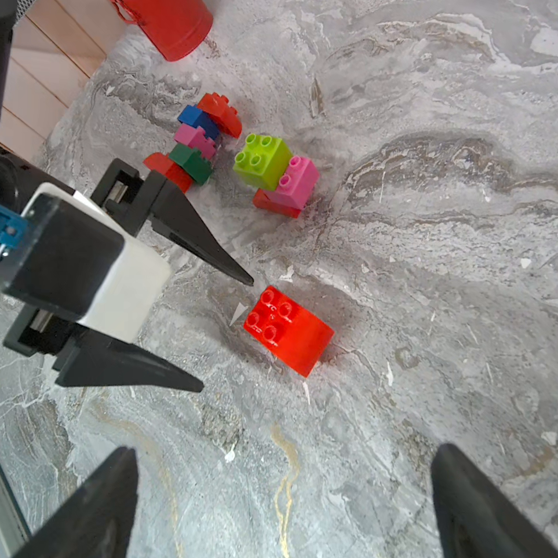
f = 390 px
Query: how far do my fingers have to go to hit the pink brick at (191, 134), each way
Use inches. Roughly is fine. Answer in a sentence.
Result: That's 4 inches to the left, 0 inches up and 13 inches forward.
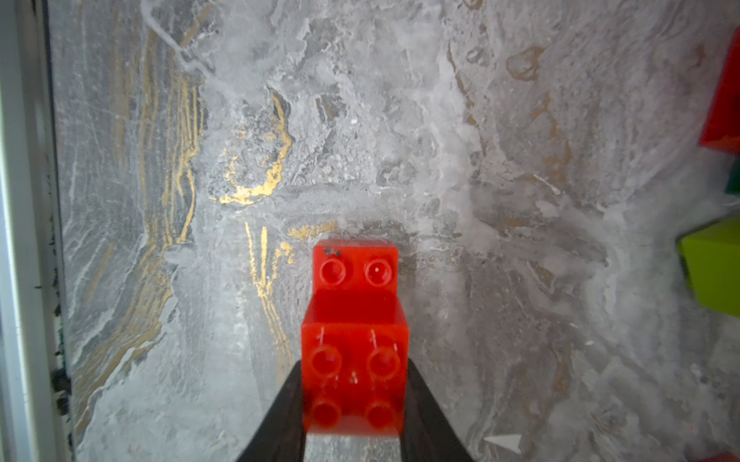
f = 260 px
Query: how far do my fingers have to go to hit the red four-stud lego brick at (355, 328), each way
Use inches. Roughly is fine. Answer in a sentence.
Result: That's 0 inches to the left, 1 inch up and 0 inches back.
